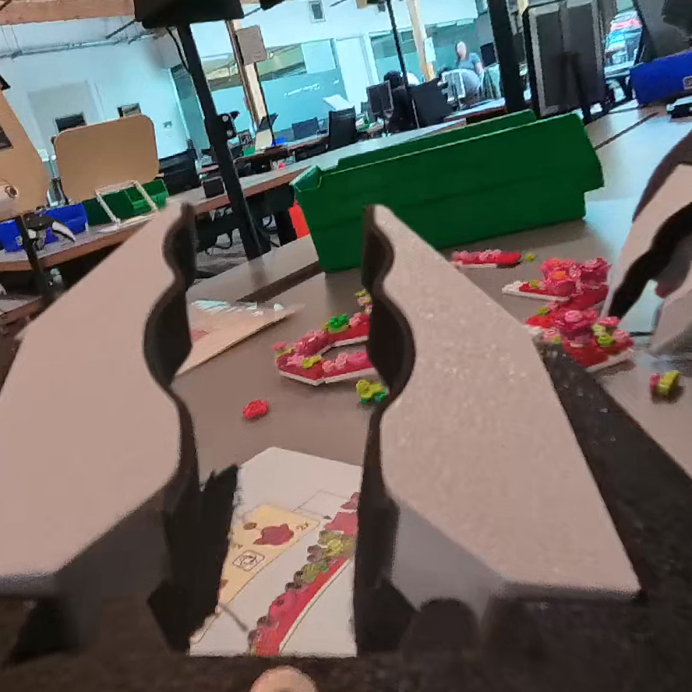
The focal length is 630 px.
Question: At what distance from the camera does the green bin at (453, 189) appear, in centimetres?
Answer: 62 centimetres from the camera.

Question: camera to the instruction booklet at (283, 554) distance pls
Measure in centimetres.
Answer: It's about 25 centimetres away.

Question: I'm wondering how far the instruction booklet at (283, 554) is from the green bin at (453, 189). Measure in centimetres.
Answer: The distance is about 46 centimetres.

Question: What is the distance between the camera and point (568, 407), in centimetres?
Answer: 9 centimetres or so.

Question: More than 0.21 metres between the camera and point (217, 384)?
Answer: yes

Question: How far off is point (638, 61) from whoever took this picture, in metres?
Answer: Around 2.92 metres.

